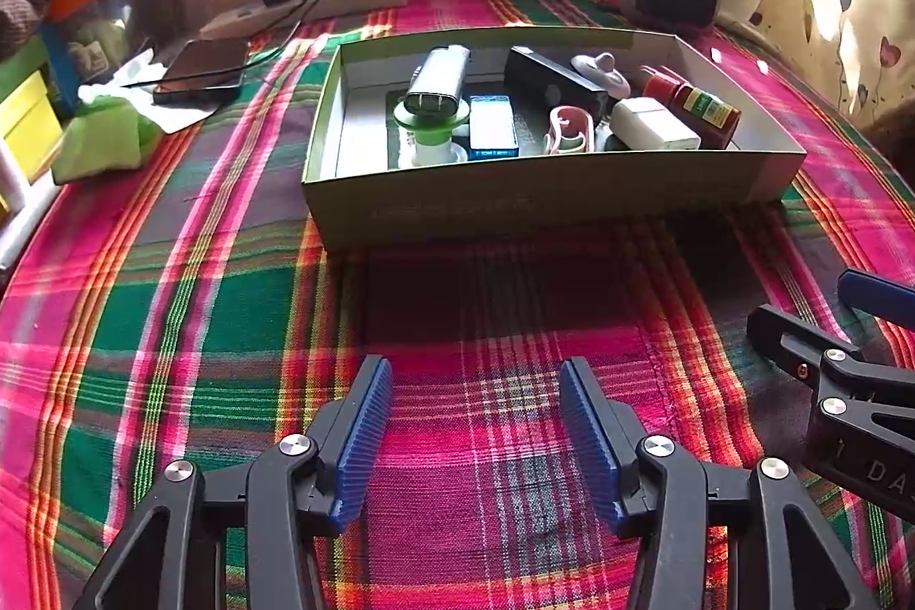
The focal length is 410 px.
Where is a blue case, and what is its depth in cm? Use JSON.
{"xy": [493, 126], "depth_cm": 18.5}
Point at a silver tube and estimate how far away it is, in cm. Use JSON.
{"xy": [438, 83], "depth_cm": 16.0}
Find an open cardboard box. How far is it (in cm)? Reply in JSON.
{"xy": [541, 202], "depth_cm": 15.5}
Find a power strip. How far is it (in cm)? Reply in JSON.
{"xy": [316, 3], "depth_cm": 36.7}
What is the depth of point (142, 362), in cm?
12.4
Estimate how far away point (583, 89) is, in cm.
19.3
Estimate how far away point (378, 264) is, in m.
0.155
